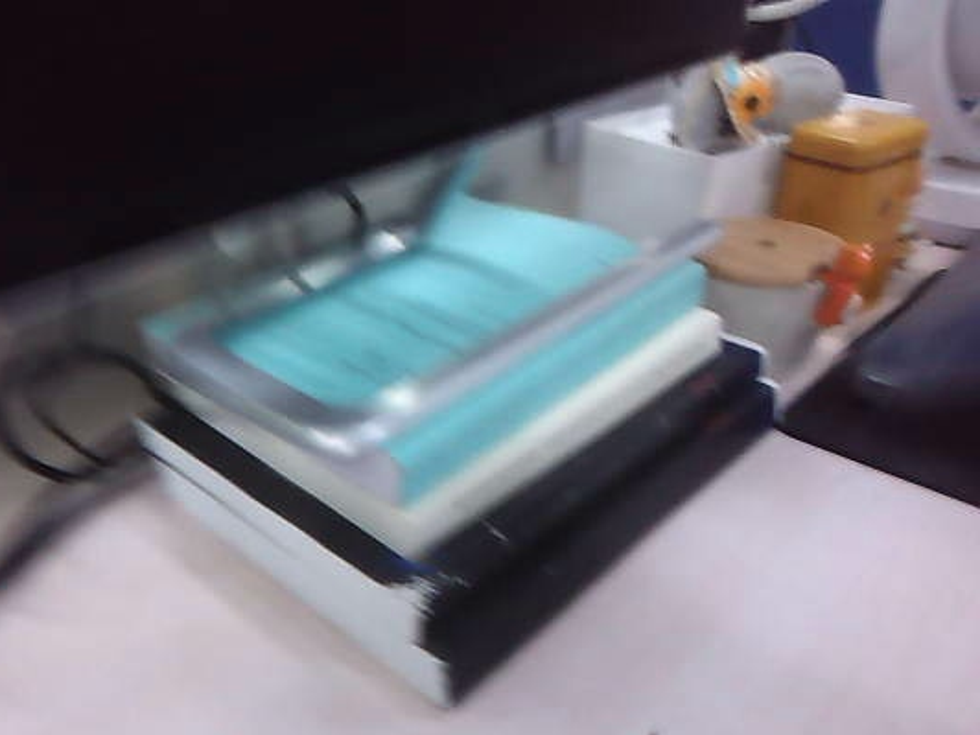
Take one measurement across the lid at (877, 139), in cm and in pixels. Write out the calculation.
Actual span ≈ 8.5 cm
Opposite edges: (793, 139), (925, 139)
Span in the image = 925 - 793 = 132 px
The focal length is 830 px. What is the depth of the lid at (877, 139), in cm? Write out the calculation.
Depth = focal length * actual span / span in the image = 830 * 8.5 / 132 = 53.4 cm
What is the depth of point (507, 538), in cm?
35.3
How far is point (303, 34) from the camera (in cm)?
29.4
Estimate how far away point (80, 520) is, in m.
0.440
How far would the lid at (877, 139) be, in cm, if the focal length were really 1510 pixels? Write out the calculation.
Depth = focal length * actual span / span in the image = 1510 * 8.5 / 132 = 97.2 cm
